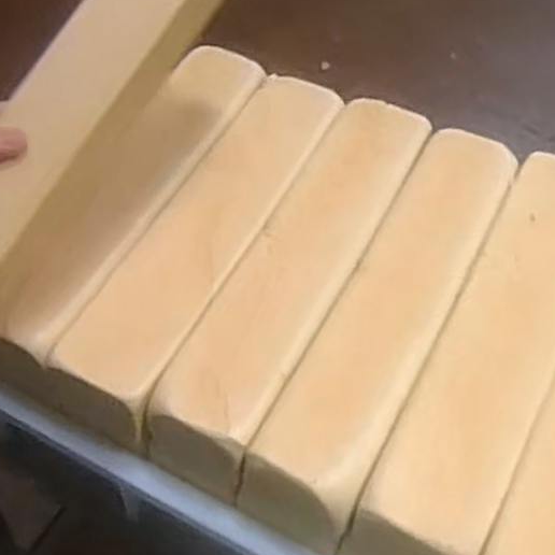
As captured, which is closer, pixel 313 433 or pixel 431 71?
pixel 313 433

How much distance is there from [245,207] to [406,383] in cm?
18.5

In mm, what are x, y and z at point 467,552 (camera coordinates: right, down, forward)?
(113, 165, 536)

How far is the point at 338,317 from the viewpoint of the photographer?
2.079 feet

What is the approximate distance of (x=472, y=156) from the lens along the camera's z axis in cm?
71.0

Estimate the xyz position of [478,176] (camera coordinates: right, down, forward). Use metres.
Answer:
(0.158, -0.080, 0.700)

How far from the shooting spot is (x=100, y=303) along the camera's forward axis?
60.4cm

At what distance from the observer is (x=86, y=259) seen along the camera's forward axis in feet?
2.031

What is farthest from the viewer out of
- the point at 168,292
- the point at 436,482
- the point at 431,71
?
the point at 431,71

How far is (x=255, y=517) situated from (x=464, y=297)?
220 mm

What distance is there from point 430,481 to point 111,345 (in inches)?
9.00

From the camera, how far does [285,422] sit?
575 millimetres

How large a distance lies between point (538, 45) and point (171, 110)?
1.372 meters

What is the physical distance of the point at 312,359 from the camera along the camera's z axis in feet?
2.005

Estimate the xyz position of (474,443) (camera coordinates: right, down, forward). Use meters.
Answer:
(0.128, 0.109, 0.584)

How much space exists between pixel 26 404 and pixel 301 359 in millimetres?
206

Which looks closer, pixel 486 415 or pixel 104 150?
pixel 486 415

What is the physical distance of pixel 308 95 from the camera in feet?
2.437

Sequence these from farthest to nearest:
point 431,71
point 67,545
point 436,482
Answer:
1. point 431,71
2. point 67,545
3. point 436,482

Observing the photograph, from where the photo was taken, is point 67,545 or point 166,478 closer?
point 166,478

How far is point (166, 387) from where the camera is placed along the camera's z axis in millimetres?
575

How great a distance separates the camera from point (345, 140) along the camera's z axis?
71.9 centimetres

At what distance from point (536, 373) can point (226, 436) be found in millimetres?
221
